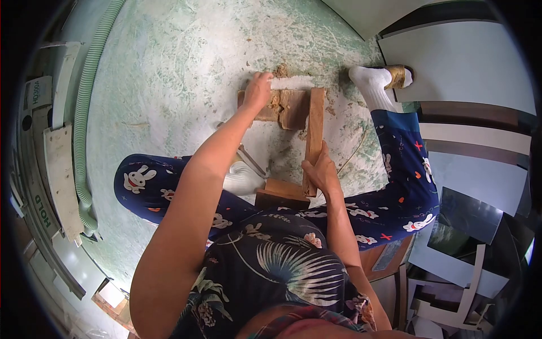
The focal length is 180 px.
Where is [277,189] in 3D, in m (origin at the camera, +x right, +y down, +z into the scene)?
(0.004, 0.059, 0.547)

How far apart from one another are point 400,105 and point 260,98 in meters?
0.50

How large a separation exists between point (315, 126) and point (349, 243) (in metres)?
0.30

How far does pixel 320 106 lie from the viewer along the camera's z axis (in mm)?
451

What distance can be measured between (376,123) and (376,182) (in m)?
0.31

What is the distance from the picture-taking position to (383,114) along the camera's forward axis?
362 mm

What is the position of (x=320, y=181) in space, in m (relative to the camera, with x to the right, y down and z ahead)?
(0.096, 0.023, 0.372)

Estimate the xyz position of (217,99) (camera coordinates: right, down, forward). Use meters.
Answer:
(-0.195, -0.236, 0.522)

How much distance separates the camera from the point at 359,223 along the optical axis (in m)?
0.36

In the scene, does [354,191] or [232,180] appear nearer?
[232,180]

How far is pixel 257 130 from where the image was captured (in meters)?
0.56

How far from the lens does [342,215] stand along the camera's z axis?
35.8 centimetres

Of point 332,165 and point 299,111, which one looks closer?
point 332,165

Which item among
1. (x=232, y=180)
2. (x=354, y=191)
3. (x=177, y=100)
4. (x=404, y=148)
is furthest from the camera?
(x=354, y=191)

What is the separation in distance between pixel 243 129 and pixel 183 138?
0.32 m

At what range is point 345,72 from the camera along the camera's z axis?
1.548 feet

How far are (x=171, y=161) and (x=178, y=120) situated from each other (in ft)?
1.00

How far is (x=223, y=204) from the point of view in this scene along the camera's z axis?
0.38m

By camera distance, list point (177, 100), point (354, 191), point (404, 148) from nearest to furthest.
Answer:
1. point (404, 148)
2. point (177, 100)
3. point (354, 191)

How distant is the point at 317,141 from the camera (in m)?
0.43

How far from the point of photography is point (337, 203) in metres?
0.36

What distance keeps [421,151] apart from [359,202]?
0.20m

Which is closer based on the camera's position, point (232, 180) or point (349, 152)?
point (232, 180)
